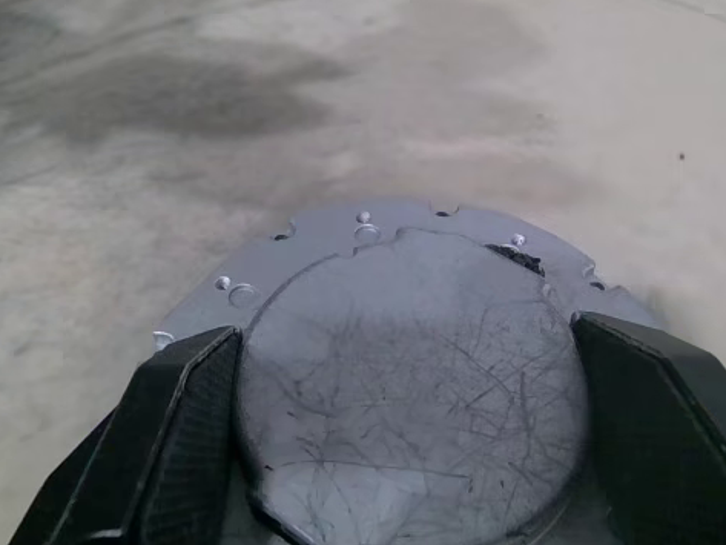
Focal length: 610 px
[request] Am I right that the bolt-holed flange at pixel (361, 229) is closer to the camera than the lid at pixel (410, 399), or not?
[reply] No.
[request] camera to pixel (249, 485) distance pls
Report lengths in mm.
[reply] 88 mm.
[request] how far away is pixel (235, 521) from the camera in this shot
Report lengths in mm.
[reply] 87 mm.
[request] Estimate the distance from the camera to pixel (321, 240). Report lengths in mm.
[reply] 122 mm.
[request] Tell me the distance from the viewpoint to pixel (66, 476). Report lengths in mm.
[reply] 63 mm.
[request] Distance between the lid at pixel (410, 399) and the bolt-holed flange at pixel (361, 229) please
Report lengths in mm.
[reply] 41 mm.
[request] Distance of pixel (235, 521) relative to pixel (321, 240), in mm?
[reply] 56 mm.
[request] So how far is pixel (249, 485) from pixel (326, 28), in mm?
[reply] 203 mm.
